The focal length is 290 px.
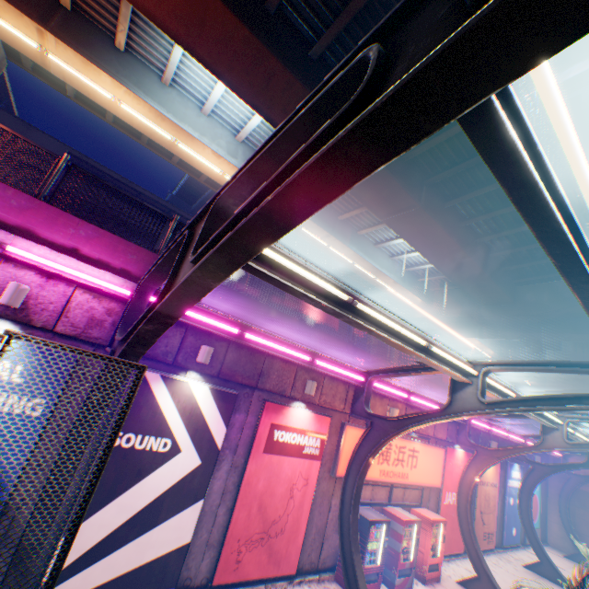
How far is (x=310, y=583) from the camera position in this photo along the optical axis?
8.58 m

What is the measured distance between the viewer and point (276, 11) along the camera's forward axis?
888 cm

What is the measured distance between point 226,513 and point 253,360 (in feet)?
12.6

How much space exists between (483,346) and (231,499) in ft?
95.1

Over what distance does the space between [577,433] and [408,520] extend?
8759 mm

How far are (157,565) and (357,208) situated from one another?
16019 millimetres

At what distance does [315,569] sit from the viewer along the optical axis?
8969 millimetres

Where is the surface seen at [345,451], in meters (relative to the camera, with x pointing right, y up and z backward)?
(1.68, -5.17, -9.71)

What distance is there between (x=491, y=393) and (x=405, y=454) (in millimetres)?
5358

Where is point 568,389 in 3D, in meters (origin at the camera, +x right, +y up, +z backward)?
(21.16, -7.36, -22.77)

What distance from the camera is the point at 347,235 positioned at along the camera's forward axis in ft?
58.9

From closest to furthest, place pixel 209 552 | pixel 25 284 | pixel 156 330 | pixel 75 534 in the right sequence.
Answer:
pixel 75 534, pixel 156 330, pixel 25 284, pixel 209 552

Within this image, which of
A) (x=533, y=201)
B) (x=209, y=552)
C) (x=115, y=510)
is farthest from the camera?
(x=209, y=552)

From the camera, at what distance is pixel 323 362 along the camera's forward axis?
8539 mm

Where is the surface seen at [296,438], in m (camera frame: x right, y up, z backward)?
(0.07, -4.29, -8.78)

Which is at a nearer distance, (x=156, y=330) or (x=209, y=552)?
(x=156, y=330)

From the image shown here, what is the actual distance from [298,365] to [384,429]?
302cm

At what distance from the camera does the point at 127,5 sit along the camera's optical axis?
9.66 metres

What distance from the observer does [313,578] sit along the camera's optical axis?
8727 mm

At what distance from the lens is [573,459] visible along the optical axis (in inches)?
830

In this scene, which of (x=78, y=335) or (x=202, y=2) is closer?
(x=78, y=335)

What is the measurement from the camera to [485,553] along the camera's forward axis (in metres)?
15.1

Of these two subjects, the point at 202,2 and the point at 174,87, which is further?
the point at 174,87
